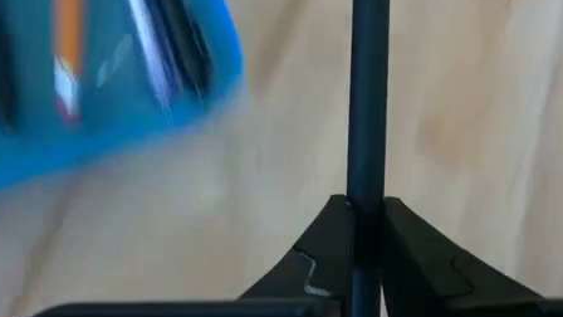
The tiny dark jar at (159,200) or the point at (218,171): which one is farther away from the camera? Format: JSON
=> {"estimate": null}
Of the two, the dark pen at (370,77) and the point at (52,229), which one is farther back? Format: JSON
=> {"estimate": "point at (52,229)"}
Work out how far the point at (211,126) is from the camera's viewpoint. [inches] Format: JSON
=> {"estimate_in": 8}
